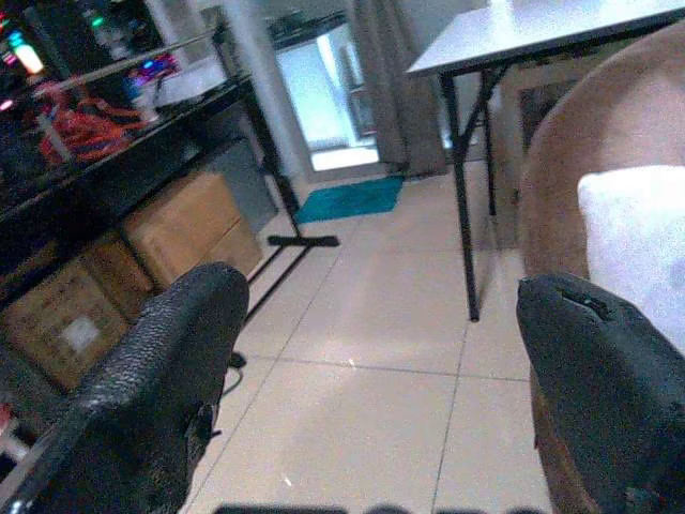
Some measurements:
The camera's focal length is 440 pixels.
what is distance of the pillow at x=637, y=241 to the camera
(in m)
About 0.365 metres
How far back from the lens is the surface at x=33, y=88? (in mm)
About 1038 millimetres
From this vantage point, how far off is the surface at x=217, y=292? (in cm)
About 8.4 centimetres
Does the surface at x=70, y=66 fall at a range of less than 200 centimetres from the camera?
Yes
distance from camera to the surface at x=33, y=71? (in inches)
About 45.3 inches
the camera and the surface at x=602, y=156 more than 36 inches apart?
No
